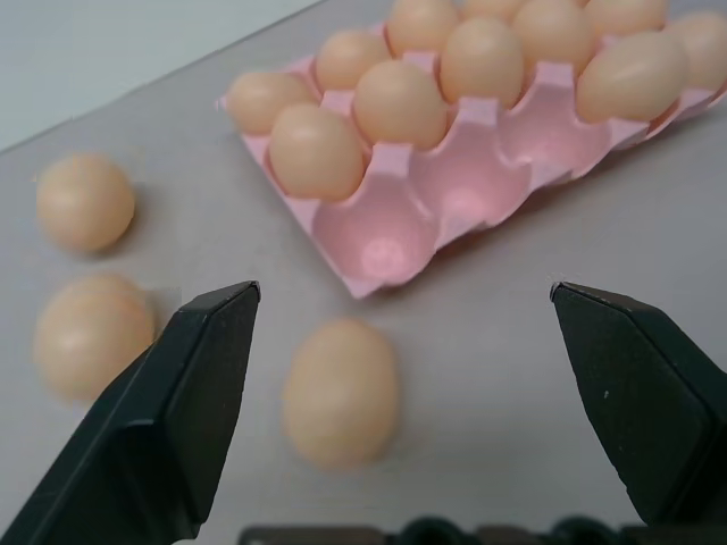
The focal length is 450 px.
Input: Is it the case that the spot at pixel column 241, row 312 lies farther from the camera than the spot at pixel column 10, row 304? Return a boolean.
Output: false
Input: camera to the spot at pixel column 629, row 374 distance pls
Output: 7.6 centimeters
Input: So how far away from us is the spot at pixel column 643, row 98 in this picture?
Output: 18.7 centimeters
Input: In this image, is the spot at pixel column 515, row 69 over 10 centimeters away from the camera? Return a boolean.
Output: true
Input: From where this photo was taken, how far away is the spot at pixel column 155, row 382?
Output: 6.3 centimeters
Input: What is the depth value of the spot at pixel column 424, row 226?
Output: 17.8 centimeters
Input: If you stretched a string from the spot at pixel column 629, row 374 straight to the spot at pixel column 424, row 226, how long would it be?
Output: 11.1 centimeters
